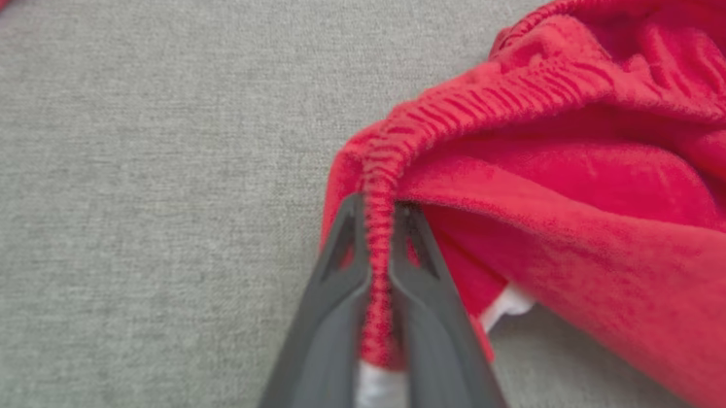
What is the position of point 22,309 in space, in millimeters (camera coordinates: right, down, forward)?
(-85, 26, 123)

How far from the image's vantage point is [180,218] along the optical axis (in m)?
0.138

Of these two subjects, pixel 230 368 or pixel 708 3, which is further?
pixel 708 3

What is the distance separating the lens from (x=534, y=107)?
112 millimetres

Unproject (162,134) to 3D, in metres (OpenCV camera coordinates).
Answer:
(-0.064, -0.022, 0.153)

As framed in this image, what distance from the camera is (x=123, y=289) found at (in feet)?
0.417

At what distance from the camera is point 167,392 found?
0.382 ft

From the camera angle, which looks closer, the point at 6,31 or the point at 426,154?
the point at 426,154

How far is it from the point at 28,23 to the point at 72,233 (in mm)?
101

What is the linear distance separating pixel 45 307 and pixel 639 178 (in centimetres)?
15.4

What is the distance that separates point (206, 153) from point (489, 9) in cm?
14.3

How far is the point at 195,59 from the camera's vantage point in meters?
0.174

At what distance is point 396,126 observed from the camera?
0.346 feet

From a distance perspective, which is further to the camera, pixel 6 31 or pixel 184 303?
pixel 6 31

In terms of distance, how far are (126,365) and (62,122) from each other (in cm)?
8.3

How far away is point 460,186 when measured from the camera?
107 mm

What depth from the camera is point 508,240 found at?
11.0 cm

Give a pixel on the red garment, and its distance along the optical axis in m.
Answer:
(694, 179), 0.120 m
